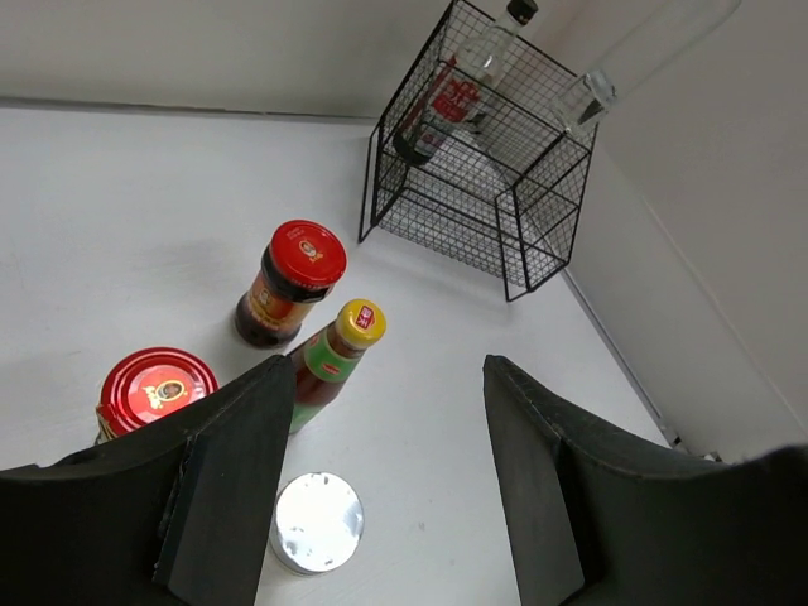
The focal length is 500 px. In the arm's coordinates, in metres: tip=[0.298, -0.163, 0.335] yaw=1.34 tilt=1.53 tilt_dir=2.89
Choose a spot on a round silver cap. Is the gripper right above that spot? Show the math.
Round silver cap: pixel (318, 520)
Going straight down, the gripper lands at: (194, 548)
Error right in the picture ≈ 0.047 m
Error up in the picture ≈ -0.003 m
Picture right, in the arm's axes = (cos(yaw), sin(yaw)) = (cos(1.34), sin(1.34)) = (0.229, 0.973)
Picture up, in the arm's axes = (-sin(yaw), cos(yaw)) = (-0.973, 0.229)
Move = error right · picture right + error up · picture up = 0.047 · (0.229, 0.973) + (-0.003) · (-0.973, 0.229) = (0.014, 0.045) m
Target = tip + move = (0.298, -0.163) + (0.014, 0.045) = (0.312, -0.118) m
Length of the move = √(0.014² + 0.045²) = 0.047 m
Lined up (within 0.02 m)? 0.047 ≥ 0.02, so no
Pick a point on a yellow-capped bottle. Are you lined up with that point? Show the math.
Yellow-capped bottle: pixel (330, 356)
Going straight down, the gripper lands at: (194, 548)
Error right in the picture ≈ 0.042 m
Error up in the picture ≈ 0.106 m
Picture right, in the arm's axes = (cos(yaw), sin(yaw)) = (cos(1.34), sin(1.34)) = (0.229, 0.973)
Picture up, in the arm's axes = (-sin(yaw), cos(yaw)) = (-0.973, 0.229)
Move = error right · picture right + error up · picture up = 0.042 · (0.229, 0.973) + 0.106 · (-0.973, 0.229) = (-0.094, 0.065) m
Target = tip + move = (0.298, -0.163) + (-0.094, 0.065) = (0.204, -0.098) m
Length of the move = √((-0.094)² + 0.065²) = 0.114 m
Lined up (within 0.02 m)? 0.114 ≥ 0.02, so no
